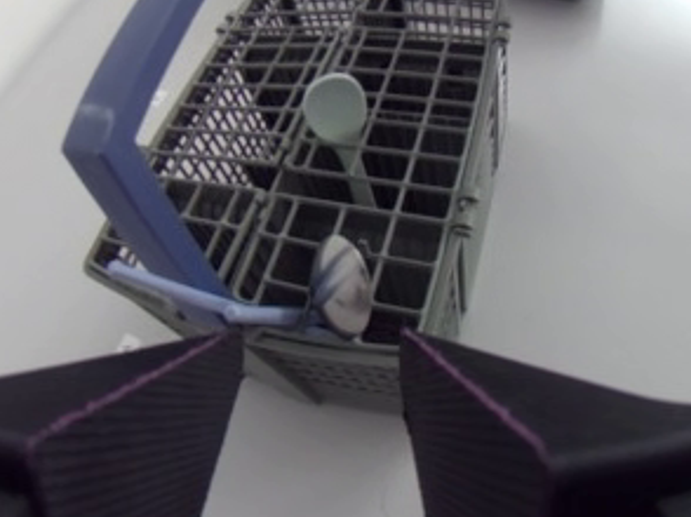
**Question:** I'd like the real length of the metal spoon at 341,278, please. Measure in mm.
**Answer:** Looks like 30 millimeters.

**Question:** Can the hand, opened 30 millimeters, get around the metal spoon at 341,278?
**Answer:** Yes

**Question:** Can you estimate how far the metal spoon at 341,278 is from the pale green spoon at 334,106 in mm?
**Answer:** 75 millimeters or so.

**Question:** Depth estimate for the metal spoon at 341,278, please. Measure in mm.
**Answer:** About 156 millimeters.

**Question:** Checking: how far is the pale green spoon at 334,106 from my camera right now in mm?
**Answer:** 202 millimeters.

